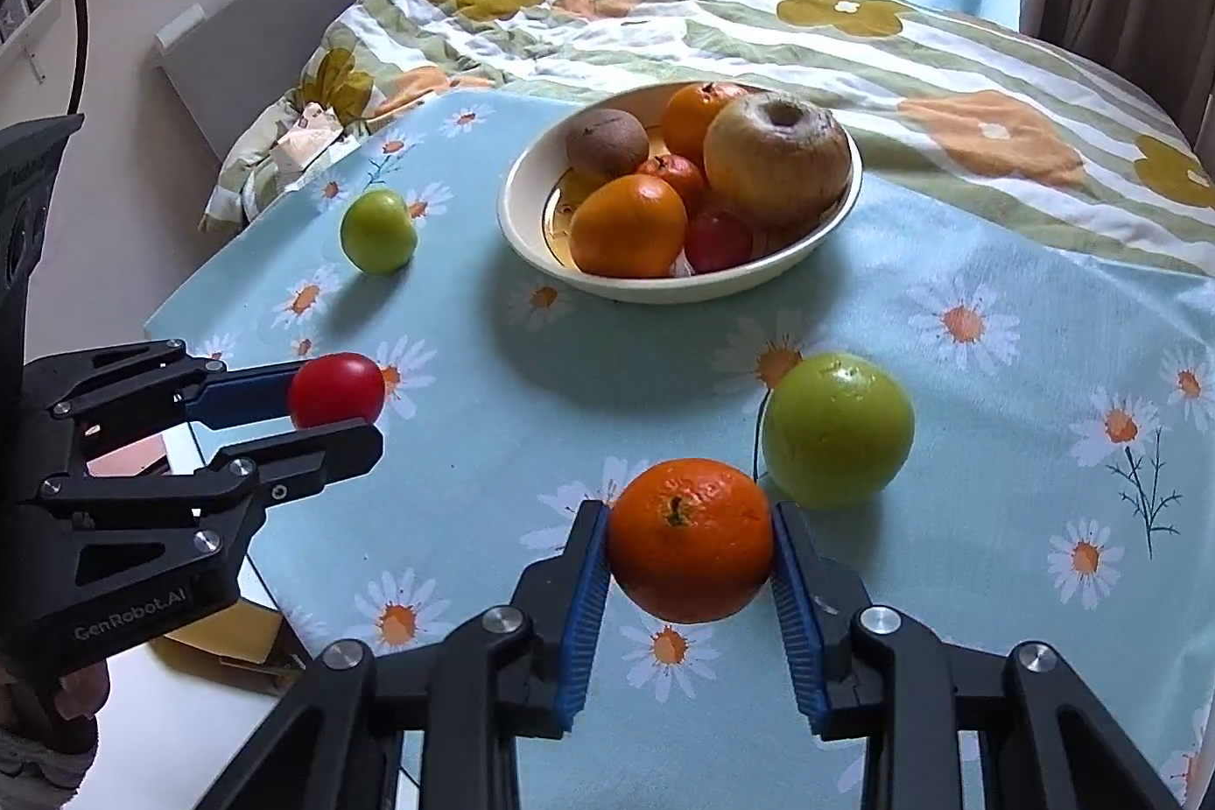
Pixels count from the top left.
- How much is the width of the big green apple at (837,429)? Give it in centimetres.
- That'd be about 5.2 centimetres.
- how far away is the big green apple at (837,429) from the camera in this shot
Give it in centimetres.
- I'd say 16.6 centimetres.
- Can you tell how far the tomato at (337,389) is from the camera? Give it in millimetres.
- Close to 134 millimetres.
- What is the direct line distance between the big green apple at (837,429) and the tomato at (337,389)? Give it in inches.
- The distance is about 6.1 inches.
